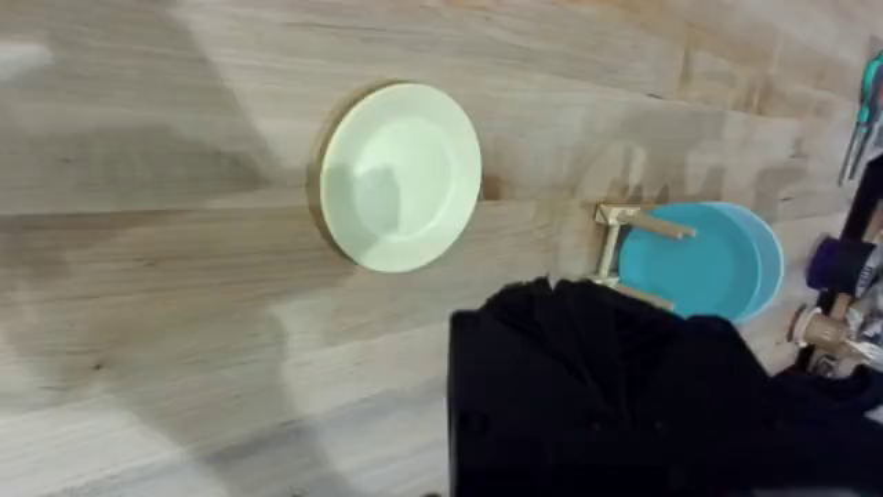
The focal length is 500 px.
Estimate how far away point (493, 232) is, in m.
0.375
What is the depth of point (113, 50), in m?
0.208
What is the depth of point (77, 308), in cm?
22.7
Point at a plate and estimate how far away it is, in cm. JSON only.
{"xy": [400, 176], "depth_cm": 30.6}
